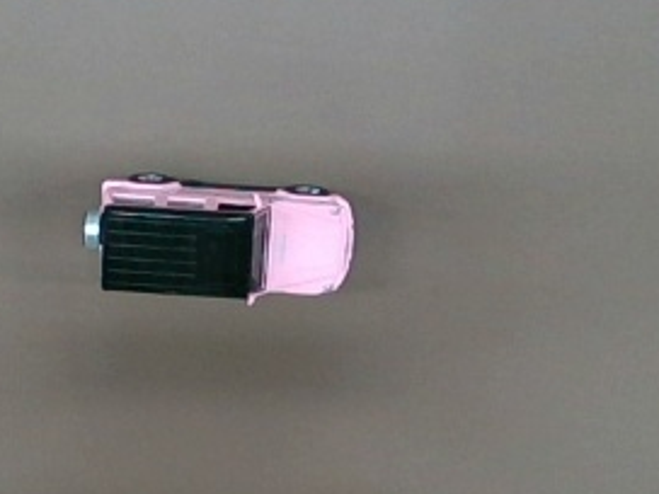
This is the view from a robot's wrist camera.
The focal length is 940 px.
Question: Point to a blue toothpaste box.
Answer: Not visible

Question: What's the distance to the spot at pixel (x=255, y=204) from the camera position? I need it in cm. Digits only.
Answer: 41.7

